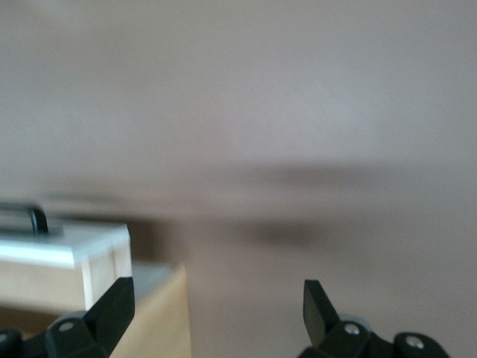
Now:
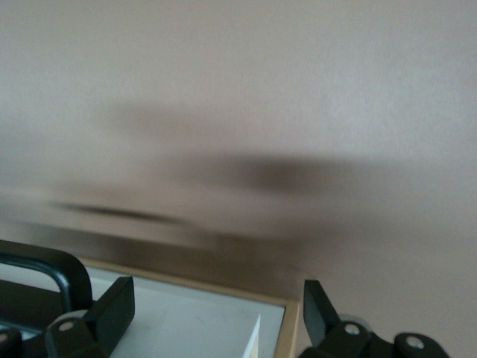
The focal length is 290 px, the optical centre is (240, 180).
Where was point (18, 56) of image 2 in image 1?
[7, 131]
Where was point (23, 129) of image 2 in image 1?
[13, 176]
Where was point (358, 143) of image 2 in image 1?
[201, 173]
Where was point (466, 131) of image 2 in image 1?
[251, 163]
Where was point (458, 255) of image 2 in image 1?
[260, 231]
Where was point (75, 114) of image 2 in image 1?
[45, 165]
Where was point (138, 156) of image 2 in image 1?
[85, 189]
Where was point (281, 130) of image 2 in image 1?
[161, 168]
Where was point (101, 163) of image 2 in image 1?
[64, 195]
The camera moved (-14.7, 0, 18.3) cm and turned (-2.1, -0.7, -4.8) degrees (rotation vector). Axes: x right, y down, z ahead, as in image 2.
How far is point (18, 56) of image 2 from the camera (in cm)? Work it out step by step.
Match in image 1: (7, 131)
Lens distortion: small
Without the rotation = (7, 131) rotated by (2.1, 0.7, 4.8) degrees = (16, 101)
Disparity in y = 101 - 56 = 45 px
Pixels from centre = 101 - 180 = -79 px
Depth = (focal length × move down - pixels from centre × move ahead) / disparity = (290 × 0 - (-79) × 18.3) / 45 = (0 - (-1445.7)) / 45 = 1445.7 / 45 = 32.1 cm
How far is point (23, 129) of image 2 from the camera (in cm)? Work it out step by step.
Match in image 1: (13, 176)
Lens distortion: small
Without the rotation = (13, 176) rotated by (2.1, 0.7, 4.8) degrees = (20, 147)
Disparity in y = 147 - 129 = 18 px
Pixels from centre = 147 - 180 = -33 px
Depth = (focal length × move down - pixels from centre × move ahead) / disparity = (290 × 0 - (-33) × 18.3) / 18 = (0 - (-603.9)) / 18 = 603.9 / 18 = 33.5 cm
